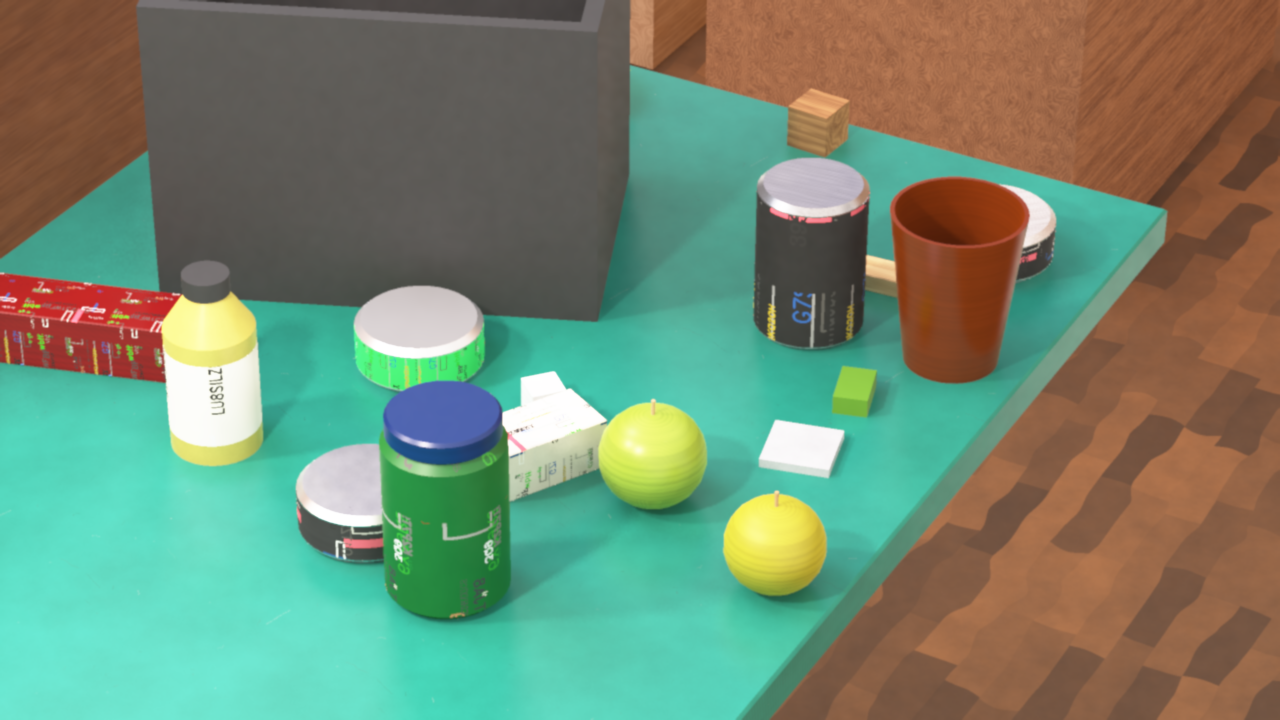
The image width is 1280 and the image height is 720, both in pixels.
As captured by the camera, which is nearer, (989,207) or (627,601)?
(627,601)

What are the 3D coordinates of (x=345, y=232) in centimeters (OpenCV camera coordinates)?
(-19.7, -8.5, 233.3)

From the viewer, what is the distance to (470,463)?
2.02m

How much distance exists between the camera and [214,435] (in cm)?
219.4

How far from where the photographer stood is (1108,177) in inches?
160.39

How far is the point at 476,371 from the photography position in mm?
2291

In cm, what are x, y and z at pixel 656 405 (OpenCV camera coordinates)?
(1.0, 2.8, 215.9)

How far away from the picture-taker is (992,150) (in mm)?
3991

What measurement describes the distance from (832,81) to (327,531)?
2033 millimetres

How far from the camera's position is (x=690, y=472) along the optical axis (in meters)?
2.14

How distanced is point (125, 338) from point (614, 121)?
367 mm

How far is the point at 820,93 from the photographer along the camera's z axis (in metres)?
2.55

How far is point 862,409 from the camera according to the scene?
7.395ft

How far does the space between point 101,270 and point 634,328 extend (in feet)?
1.23

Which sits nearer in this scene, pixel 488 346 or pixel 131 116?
pixel 488 346

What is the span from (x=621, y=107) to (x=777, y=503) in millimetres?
448

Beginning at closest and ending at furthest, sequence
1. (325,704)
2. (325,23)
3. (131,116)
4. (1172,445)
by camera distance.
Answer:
(325,704), (325,23), (131,116), (1172,445)
